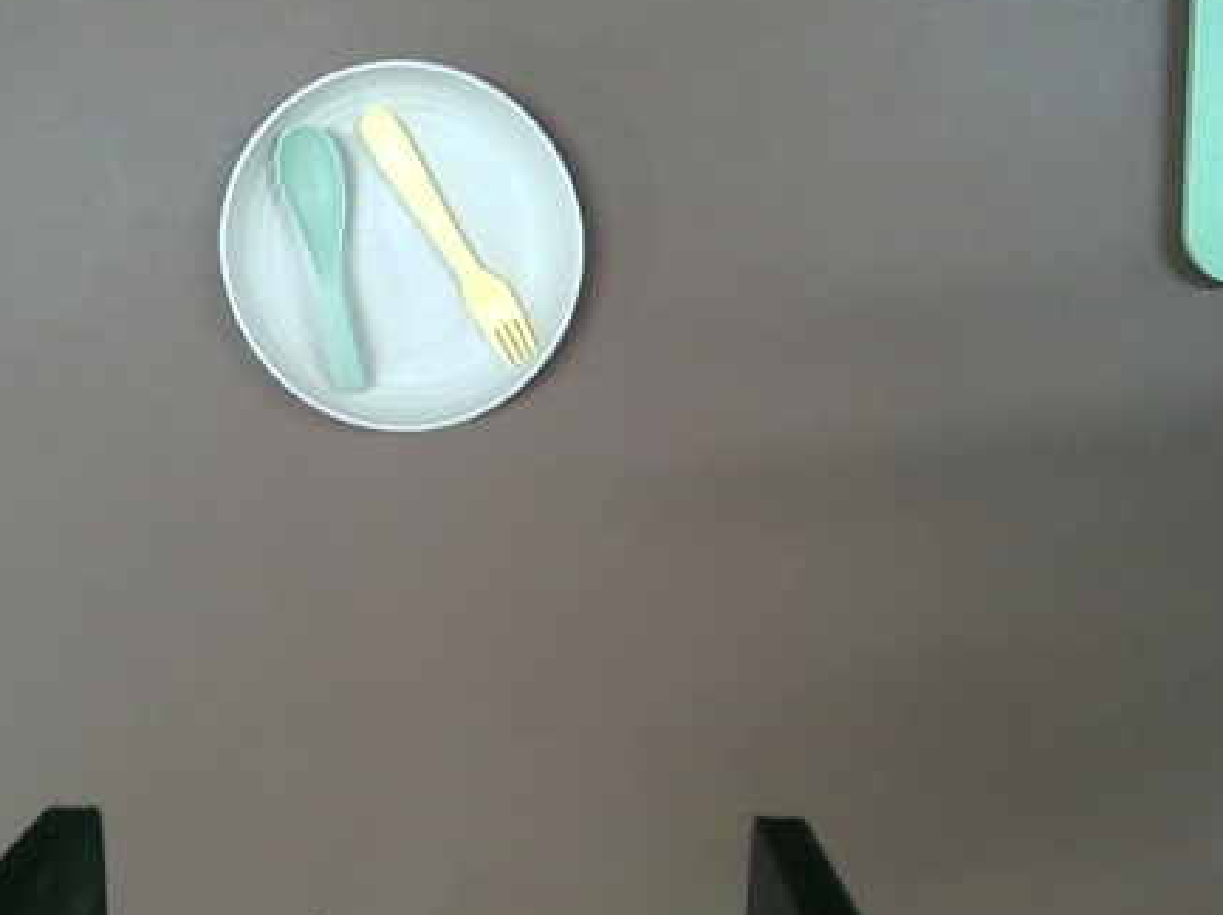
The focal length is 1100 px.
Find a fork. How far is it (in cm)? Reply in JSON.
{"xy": [447, 235], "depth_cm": 61.0}
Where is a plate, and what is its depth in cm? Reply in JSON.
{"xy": [447, 382], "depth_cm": 63.4}
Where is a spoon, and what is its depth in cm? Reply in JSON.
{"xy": [329, 247], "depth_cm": 61.3}
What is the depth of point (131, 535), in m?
0.662
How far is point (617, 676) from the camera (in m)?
0.671
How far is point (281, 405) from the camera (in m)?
0.643
